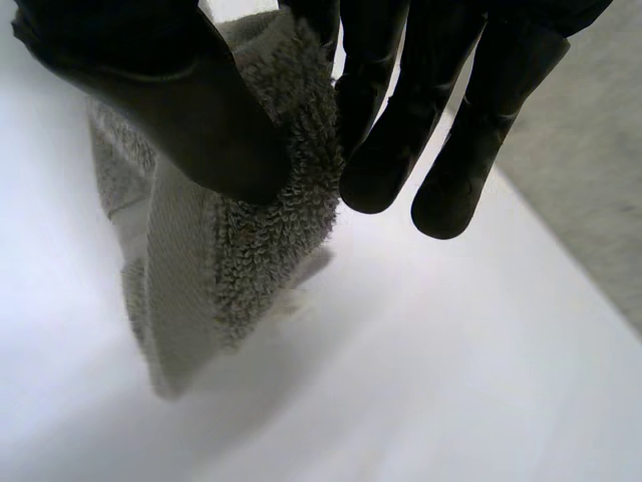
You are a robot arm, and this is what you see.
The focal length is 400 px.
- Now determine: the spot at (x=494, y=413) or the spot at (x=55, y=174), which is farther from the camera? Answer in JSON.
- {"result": "spot at (x=494, y=413)"}
